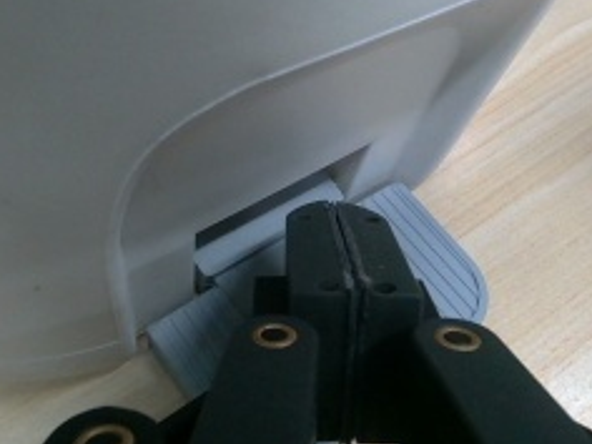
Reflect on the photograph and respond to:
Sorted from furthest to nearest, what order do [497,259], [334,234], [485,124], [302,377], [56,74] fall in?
1. [485,124]
2. [497,259]
3. [334,234]
4. [302,377]
5. [56,74]

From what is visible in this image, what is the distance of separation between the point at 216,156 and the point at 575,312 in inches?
4.11

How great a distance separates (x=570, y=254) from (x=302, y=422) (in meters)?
0.114

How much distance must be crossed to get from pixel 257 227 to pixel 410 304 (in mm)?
40

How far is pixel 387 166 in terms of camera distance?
127 millimetres

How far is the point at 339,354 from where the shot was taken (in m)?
0.077

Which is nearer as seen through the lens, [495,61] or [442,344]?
[442,344]

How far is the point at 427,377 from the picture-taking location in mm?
65

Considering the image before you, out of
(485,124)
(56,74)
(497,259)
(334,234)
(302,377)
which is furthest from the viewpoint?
(485,124)

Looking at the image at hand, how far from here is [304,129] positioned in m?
0.084

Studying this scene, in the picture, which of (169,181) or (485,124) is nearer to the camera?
(169,181)

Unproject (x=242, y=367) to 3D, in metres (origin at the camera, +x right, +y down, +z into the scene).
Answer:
(-0.006, 0.017, 0.063)

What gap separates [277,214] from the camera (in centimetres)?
11.2

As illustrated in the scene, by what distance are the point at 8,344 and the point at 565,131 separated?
162mm

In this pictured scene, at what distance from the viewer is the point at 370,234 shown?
0.296 feet

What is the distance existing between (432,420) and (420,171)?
0.084m

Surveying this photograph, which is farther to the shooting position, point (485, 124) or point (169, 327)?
point (485, 124)

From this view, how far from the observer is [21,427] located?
102mm

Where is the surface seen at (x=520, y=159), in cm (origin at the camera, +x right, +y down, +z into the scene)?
(6.6, -1.8, 16.0)

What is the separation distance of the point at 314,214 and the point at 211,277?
2.2 cm

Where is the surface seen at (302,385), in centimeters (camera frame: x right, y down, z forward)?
(0.1, 1.8, 6.1)

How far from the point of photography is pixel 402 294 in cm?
7.5

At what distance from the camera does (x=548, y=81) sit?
182mm
